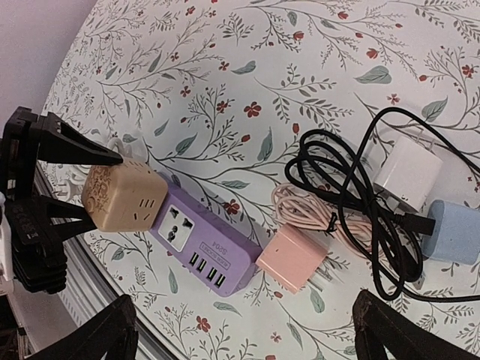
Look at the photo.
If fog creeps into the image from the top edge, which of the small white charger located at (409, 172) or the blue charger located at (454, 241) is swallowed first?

the small white charger

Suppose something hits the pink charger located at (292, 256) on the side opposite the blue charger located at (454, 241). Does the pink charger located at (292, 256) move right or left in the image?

right

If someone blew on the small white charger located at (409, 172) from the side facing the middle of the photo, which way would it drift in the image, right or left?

right

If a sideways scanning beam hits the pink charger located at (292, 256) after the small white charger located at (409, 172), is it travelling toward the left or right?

left

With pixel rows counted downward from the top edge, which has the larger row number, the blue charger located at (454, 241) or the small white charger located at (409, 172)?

the blue charger

